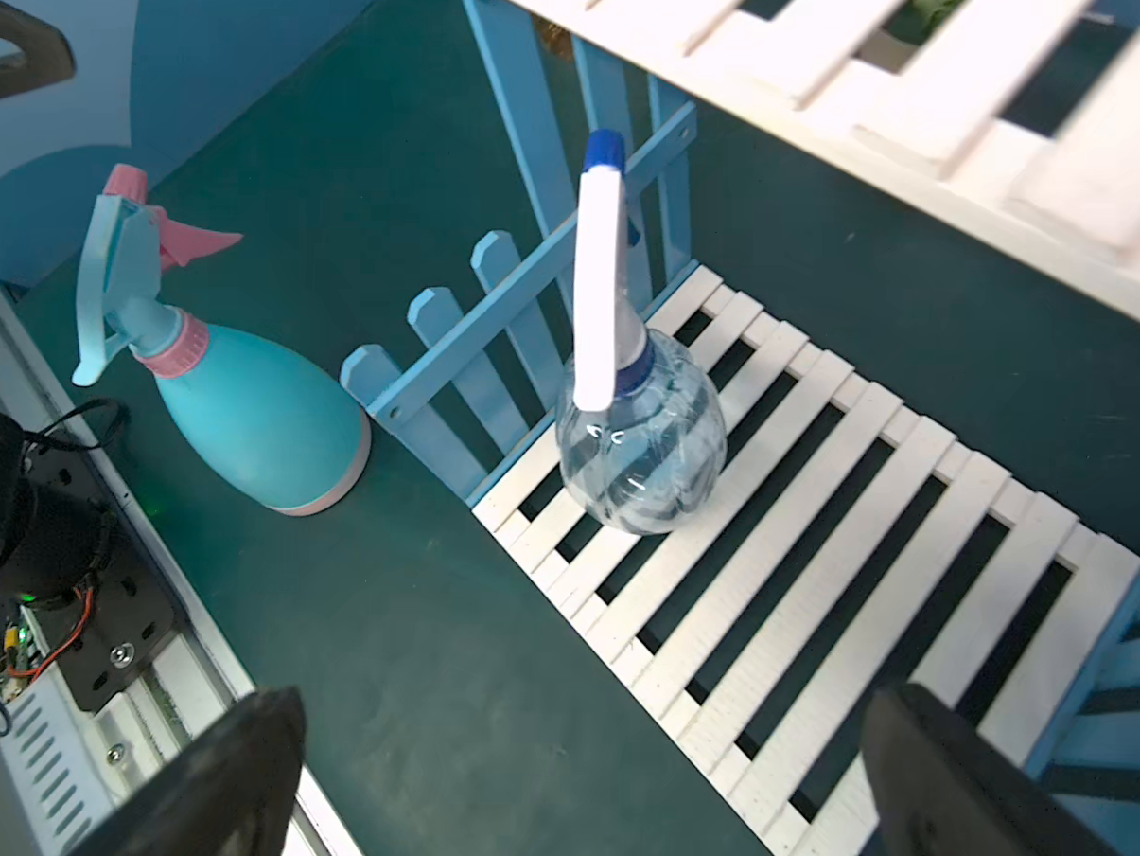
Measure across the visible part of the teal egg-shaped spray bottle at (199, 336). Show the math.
Real size ≈ 19.1 cm
Edge pixels: (80, 259), (369, 447)
Size in the image = √((369 − 80)² + (447 − 259)²) = 345 px
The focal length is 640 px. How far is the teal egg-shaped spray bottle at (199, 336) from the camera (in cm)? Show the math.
Depth = focal length × real size / size in the image = 640 × 19.1 / 345 = 35.4 cm
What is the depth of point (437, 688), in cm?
36.0
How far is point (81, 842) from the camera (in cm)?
6.9
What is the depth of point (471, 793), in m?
0.333
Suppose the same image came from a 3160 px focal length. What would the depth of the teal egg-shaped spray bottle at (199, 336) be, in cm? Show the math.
Depth = focal length × real size / size in the image = 3160 × 19.1 / 345 = 174.9 cm
